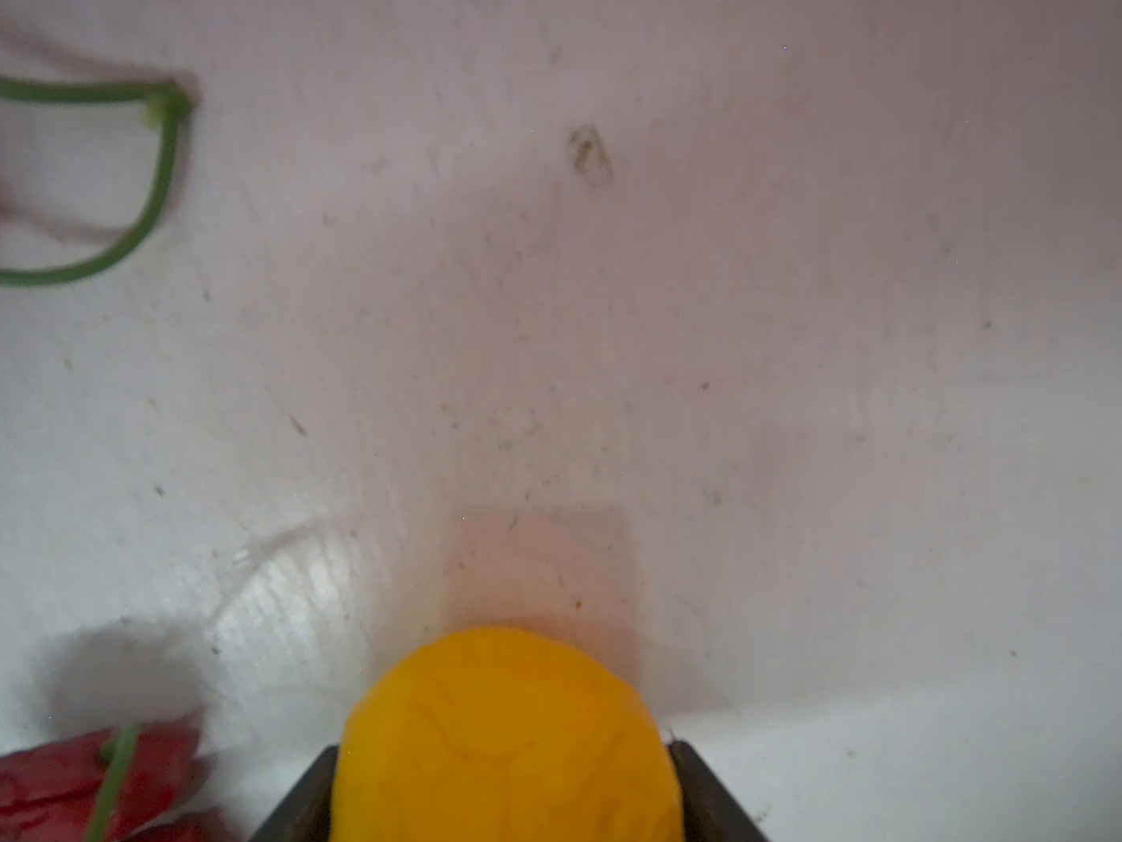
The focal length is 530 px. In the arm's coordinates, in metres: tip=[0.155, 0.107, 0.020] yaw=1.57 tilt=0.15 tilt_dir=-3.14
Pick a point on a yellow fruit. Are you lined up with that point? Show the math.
Yellow fruit: at (503, 793)
Going straight down, the gripper lands at: (504, 719)
Offset right in the image ~ 0.000 m
Offset up in the image ~ 0.019 m (measured in the arm's xy plane; from this camera angle, the point appears below the landing spot)
Image right, in the arm's axes = (cos(yaw), sin(yaw)) = (cos(1.57), sin(1.57)) = (0.001, 1.000)
Image up, in the arm's axes = (-sin(yaw), cos(yaw)) = (-1.000, 0.001)
Move = offset right * image right + offset up * image up = 0.000 * (0.001, 1.000) + 0.019 * (-1.000, 0.001) = (-0.019, 0.000) m
Target = tip + move = (0.155, 0.107) + (-0.019, 0.000) = (0.136, 0.107) m
Distance to move = sqrt((-0.019)**2 + 0.000**2) = 0.019 m
Lined up (within 0.02 m)? 0.019 < 0.02, so yes
